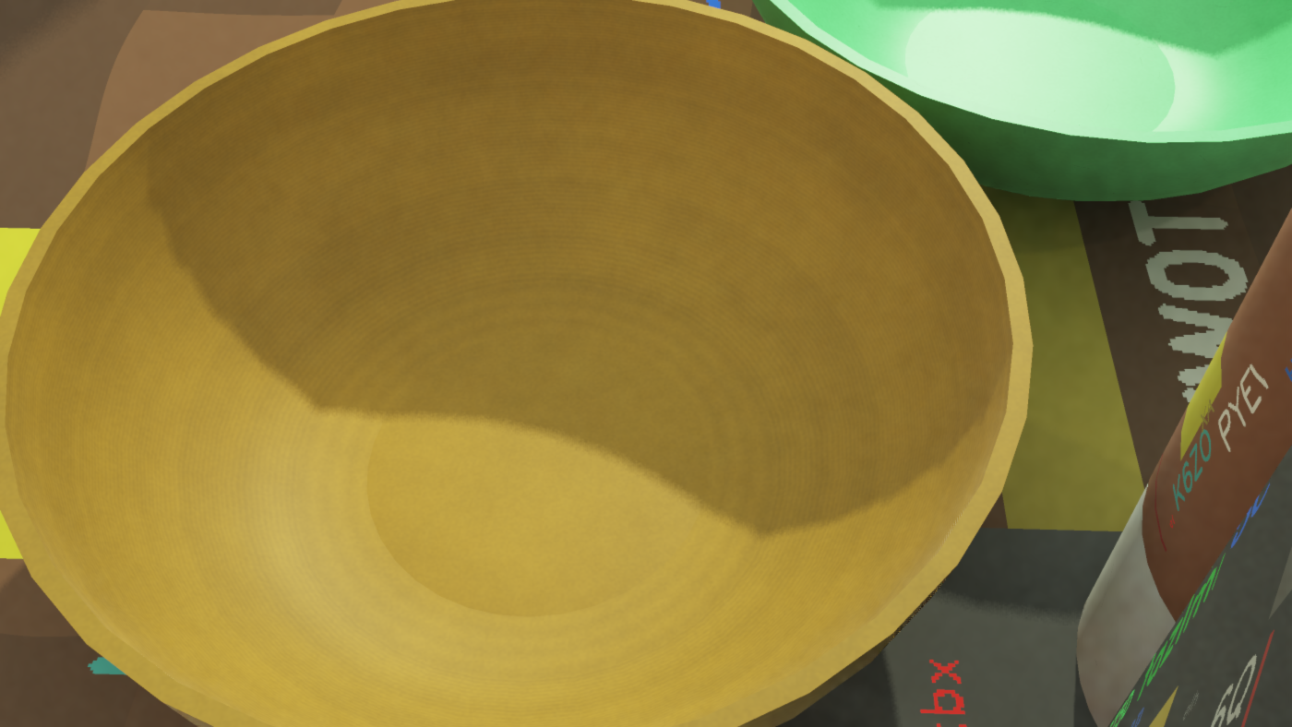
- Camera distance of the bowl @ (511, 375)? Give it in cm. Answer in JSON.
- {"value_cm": 26.2}
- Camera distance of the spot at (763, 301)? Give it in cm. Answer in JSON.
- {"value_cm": 26.2}
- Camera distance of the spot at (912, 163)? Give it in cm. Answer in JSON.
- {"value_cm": 23.5}
